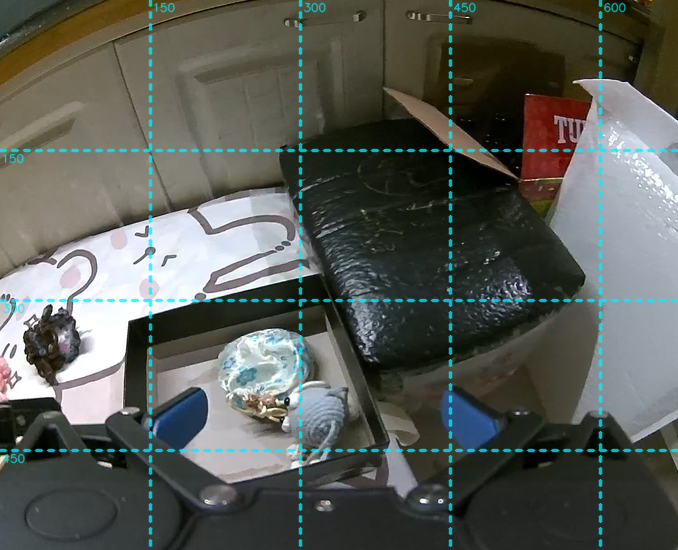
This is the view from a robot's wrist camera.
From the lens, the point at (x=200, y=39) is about 361 millimetres away.
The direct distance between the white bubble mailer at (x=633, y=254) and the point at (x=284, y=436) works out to 391 millimetres.
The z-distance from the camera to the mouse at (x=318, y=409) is 267 millimetres.
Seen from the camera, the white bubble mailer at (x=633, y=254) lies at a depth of 284 millimetres.
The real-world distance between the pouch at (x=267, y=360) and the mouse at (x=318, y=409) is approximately 83 millimetres.
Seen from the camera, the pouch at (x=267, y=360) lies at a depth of 328 millimetres.
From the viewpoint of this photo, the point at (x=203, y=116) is 445 millimetres away.
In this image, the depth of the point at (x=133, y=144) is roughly 435 millimetres.
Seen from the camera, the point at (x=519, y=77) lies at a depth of 503 millimetres.
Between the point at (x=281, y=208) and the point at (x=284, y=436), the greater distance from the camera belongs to the point at (x=281, y=208).
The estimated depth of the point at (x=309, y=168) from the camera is 447 millimetres.
